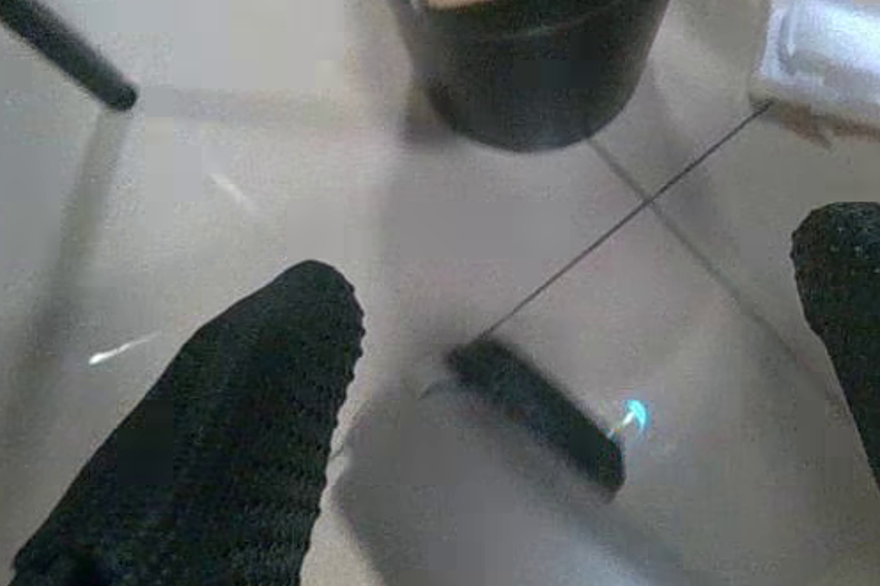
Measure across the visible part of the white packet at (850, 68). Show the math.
Real size ≈ 10.4 cm
Endpoints: (837, 122), (866, 7)
Size in the image = sqrt((866 - 837)^2 + (122 - 7)^2) = 119 px
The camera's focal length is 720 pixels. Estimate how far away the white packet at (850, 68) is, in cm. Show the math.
Distance = focal length * real size / size in the image = 720 * 10.4 / 119 = 62.9 cm
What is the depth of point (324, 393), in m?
0.089
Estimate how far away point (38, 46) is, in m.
0.557
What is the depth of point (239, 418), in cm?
6.6
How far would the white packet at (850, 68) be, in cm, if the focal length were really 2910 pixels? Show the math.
Distance = focal length * real size / size in the image = 2910 * 10.4 / 119 = 254.3 cm
